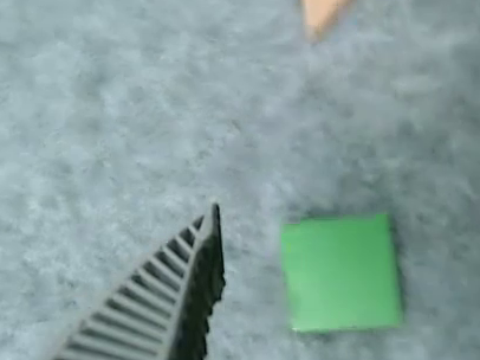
Planning a pinch grasp on the green square: how wide is it, in m? 0.034
Quick one: depth of the green square, in m? 0.168
